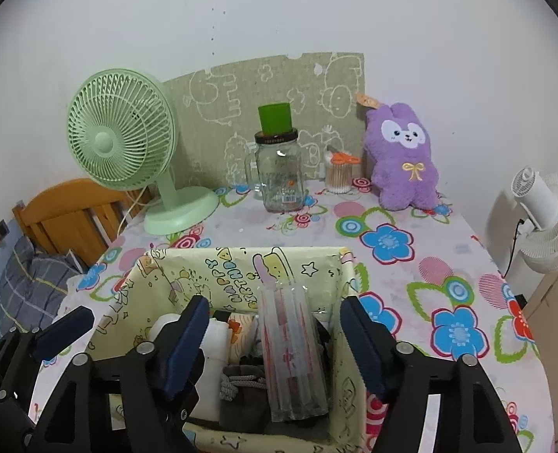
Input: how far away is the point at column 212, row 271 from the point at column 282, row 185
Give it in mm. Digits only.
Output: 223
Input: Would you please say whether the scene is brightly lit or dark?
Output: Brightly lit
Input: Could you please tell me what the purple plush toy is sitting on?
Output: The flower-patterned tablecloth
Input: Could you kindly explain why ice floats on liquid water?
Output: Ice floats because it is less dense than liquid water.
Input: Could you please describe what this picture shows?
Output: A black robotic gripper is positioned over an open patterned box of assorted items on a table with a colourful floral cover, with a green fan, a glass jar and a purple plush toy behind it.
